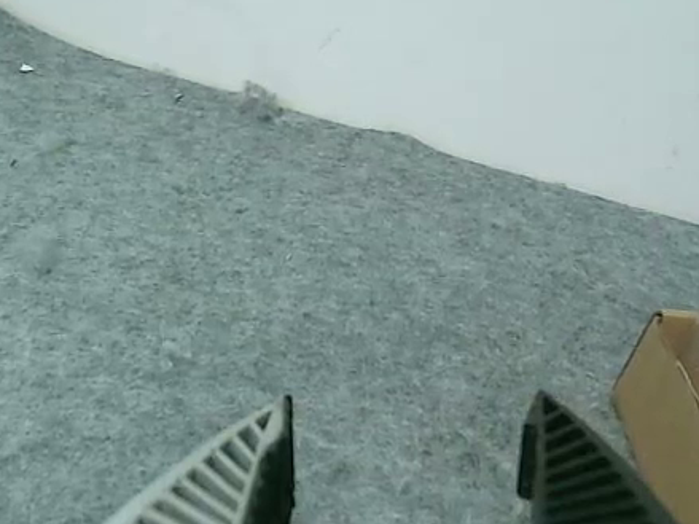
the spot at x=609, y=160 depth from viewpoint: 575 millimetres
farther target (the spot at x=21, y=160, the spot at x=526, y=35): the spot at x=526, y=35
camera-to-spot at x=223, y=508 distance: 96 millimetres
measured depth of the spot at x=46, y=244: 425 millimetres
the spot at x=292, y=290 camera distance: 423 millimetres
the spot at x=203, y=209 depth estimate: 473 millimetres
